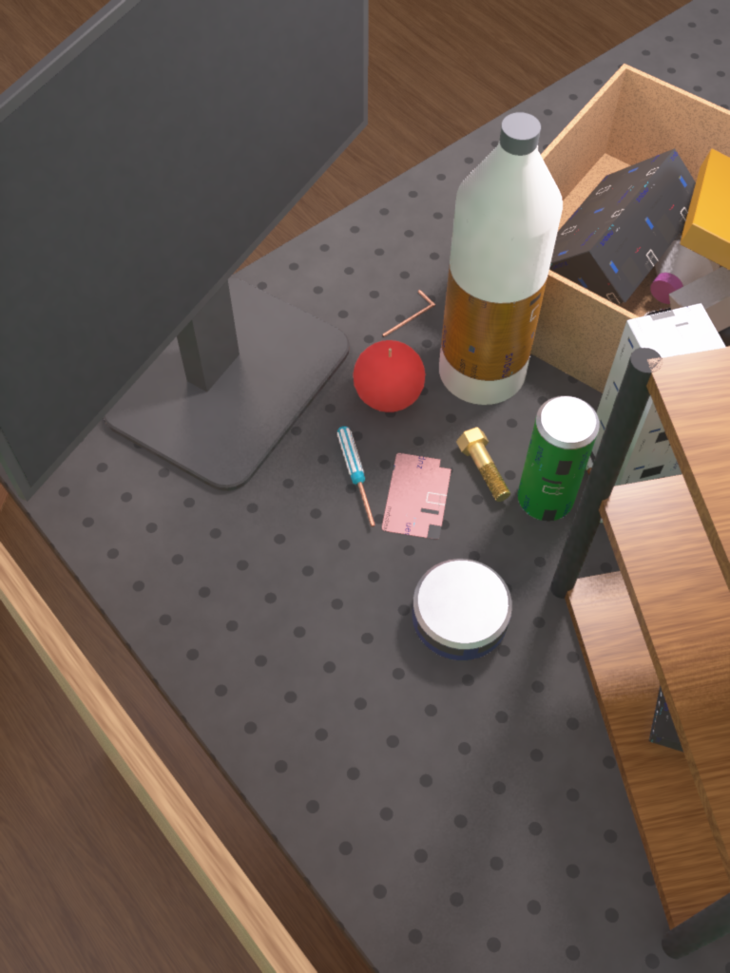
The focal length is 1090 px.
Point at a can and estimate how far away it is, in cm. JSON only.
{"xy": [461, 609], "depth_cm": 93.2}
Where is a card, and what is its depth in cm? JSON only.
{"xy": [417, 496], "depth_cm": 102.7}
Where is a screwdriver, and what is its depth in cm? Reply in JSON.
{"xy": [354, 465], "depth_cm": 103.1}
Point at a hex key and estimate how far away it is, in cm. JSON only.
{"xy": [413, 316], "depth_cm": 113.4}
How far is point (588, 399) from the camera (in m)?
1.085
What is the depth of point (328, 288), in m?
1.157
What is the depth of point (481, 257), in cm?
90.8
